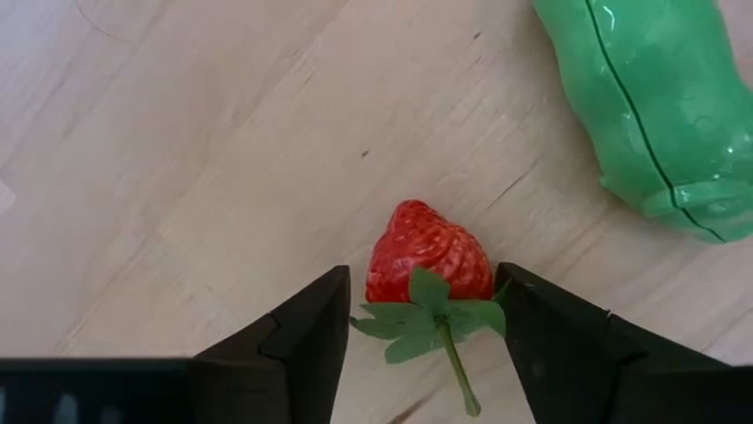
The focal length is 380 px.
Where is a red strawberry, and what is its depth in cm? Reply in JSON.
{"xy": [427, 243], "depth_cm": 8.6}
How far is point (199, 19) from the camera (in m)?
0.118
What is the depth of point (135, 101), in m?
0.121
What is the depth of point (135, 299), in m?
0.121
